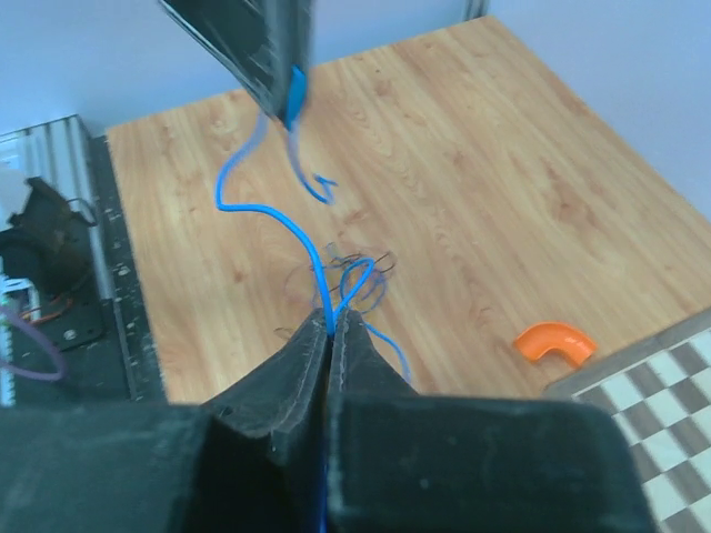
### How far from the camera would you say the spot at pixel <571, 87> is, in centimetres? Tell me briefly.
The spot at pixel <571, 87> sits 76.4 centimetres from the camera.

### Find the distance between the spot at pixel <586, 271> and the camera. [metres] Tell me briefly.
In this image, the depth of the spot at pixel <586, 271> is roughly 0.591 metres.

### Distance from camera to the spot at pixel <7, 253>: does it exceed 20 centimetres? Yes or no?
Yes

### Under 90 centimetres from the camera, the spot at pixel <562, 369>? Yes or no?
Yes

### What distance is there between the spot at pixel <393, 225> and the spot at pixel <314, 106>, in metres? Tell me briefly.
The spot at pixel <393, 225> and the spot at pixel <314, 106> are 0.263 metres apart.

